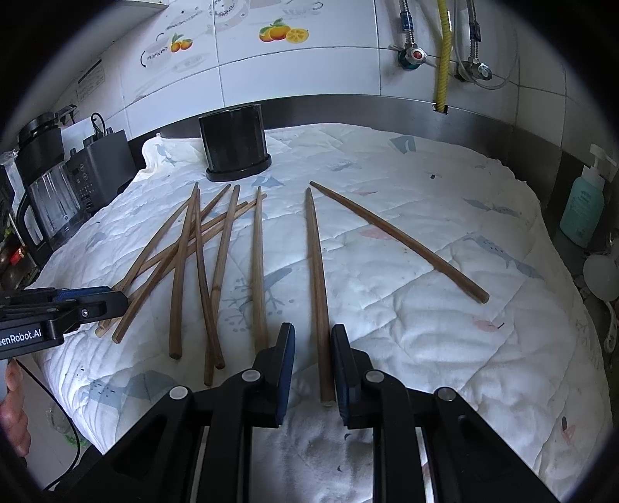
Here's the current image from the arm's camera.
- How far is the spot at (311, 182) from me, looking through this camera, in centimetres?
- 28.9 centimetres
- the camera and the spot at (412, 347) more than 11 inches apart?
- no
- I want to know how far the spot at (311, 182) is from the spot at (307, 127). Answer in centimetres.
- 20.2 centimetres
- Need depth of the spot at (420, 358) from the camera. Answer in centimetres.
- 11.0 centimetres
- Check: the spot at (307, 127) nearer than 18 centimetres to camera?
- no
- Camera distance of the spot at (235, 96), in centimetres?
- 39.6 centimetres
